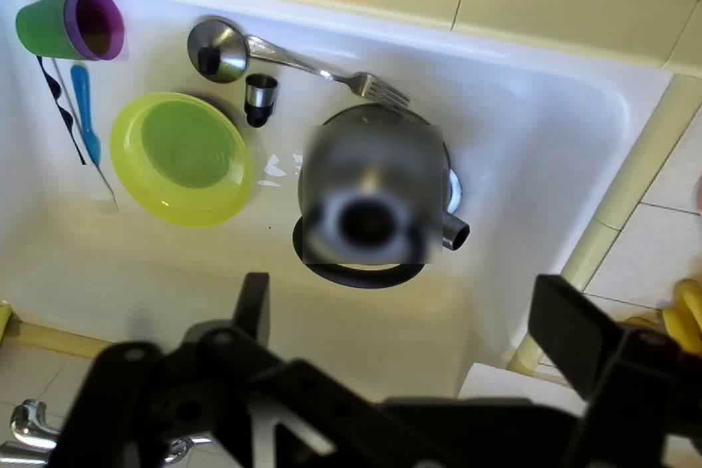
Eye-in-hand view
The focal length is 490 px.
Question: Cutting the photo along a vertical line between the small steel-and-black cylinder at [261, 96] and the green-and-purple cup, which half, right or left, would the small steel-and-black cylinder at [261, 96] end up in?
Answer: right

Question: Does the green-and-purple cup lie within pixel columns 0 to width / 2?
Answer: yes

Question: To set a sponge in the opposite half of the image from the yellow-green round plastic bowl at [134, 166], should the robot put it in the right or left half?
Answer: right

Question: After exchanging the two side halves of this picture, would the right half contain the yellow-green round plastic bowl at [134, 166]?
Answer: yes

